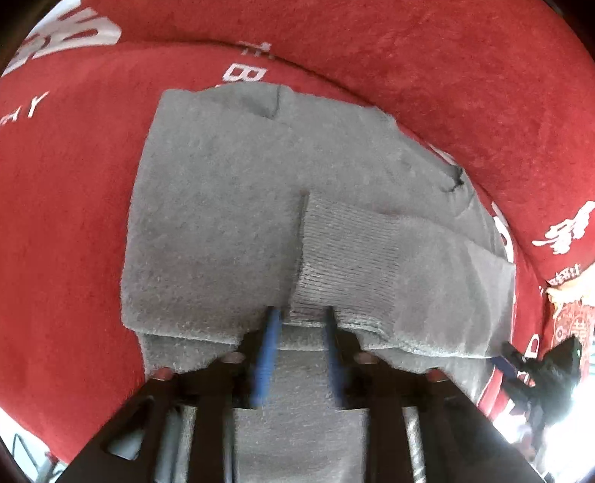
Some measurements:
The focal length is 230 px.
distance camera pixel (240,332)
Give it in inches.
4.5in
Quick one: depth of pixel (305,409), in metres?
0.123m
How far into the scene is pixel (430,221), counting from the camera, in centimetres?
19.1cm
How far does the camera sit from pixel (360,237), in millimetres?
155mm
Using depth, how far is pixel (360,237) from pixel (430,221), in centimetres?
8.8cm
